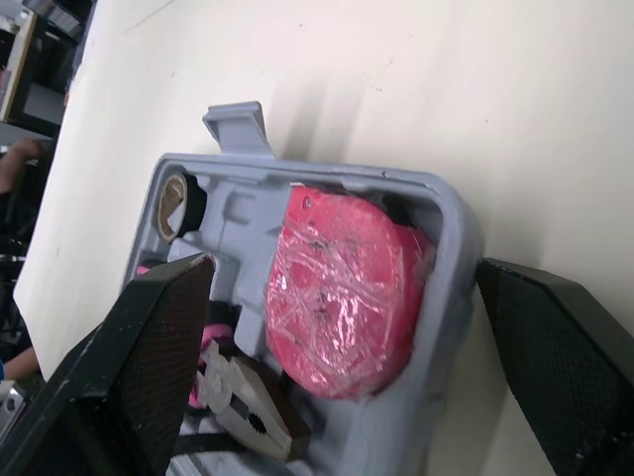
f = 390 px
Query: How far is point (560,195) from where the picture was taken in mm? Return JSON.
Result: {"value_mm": 87}
Query: 60mm: is the tape measure seen at (342,297) farther than that from the camera? Return JSON.
Result: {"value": true}
Query: Which one is farther, camera-wise: point (308,174) or the tool case seen at (451,259)? Return JSON.
Result: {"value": "point (308,174)"}
Query: Quick one: depth of point (241,255) in mm? Return JSON.
Result: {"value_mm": 163}
Query: At what distance from the camera does point (509,273) appear in mm? Return JSON.
Result: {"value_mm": 81}
Query: I want to know how far point (602,235) is from the camera. Give it in mm. Return JSON.
Result: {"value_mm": 80}
Query: Range to point (528,109) in mm? Return JSON.
Result: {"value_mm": 95}
